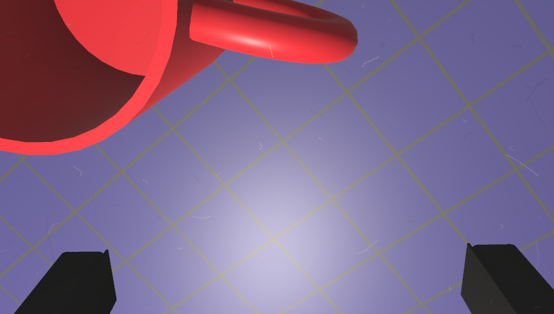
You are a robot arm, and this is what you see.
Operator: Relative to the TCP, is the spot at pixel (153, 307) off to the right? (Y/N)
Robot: N
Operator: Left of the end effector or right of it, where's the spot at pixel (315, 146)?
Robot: The lateral correction needed for the spot at pixel (315, 146) is to the right.
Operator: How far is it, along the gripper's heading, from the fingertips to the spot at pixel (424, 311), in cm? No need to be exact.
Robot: The spot at pixel (424, 311) lies ahead of the gripper tips, along the gripper axis, by 5 centimetres.
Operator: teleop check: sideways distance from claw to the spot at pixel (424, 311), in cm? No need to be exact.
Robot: The side-to-side move that centers the gripper on the spot at pixel (424, 311) is 6 centimetres to the right.
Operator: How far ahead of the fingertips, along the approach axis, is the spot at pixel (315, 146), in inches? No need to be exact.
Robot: Only counting the approach direction, the spot at pixel (315, 146) is forward of the fingertip plane by 2 inches.
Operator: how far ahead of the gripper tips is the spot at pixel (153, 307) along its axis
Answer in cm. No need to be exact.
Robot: Counting only the direction the gripper points, the spot at pixel (153, 307) is ahead of the jaw tips by 6 centimetres.
